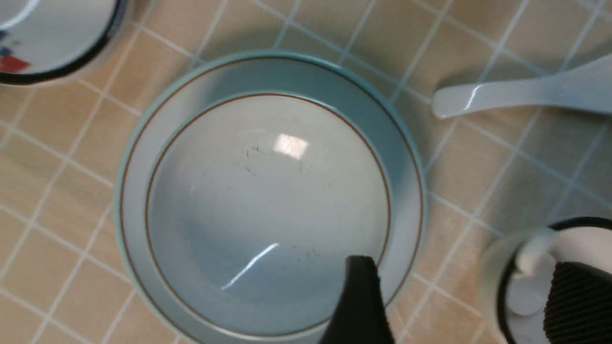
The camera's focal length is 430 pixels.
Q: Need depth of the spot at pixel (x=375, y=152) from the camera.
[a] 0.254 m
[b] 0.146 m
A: a
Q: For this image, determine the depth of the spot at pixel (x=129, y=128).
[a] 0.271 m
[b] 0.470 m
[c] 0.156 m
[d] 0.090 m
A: a
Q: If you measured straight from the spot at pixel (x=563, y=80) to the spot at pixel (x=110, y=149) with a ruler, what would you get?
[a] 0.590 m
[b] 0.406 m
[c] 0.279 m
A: c
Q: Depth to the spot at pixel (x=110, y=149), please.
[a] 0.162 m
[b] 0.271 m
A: b
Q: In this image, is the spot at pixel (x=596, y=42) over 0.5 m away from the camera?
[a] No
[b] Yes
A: a
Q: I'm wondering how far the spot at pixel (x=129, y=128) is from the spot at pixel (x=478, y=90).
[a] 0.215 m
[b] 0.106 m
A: a
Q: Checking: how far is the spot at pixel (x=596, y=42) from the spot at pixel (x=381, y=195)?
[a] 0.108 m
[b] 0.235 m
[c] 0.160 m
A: c
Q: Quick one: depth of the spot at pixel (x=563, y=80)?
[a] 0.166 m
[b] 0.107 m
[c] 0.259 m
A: c
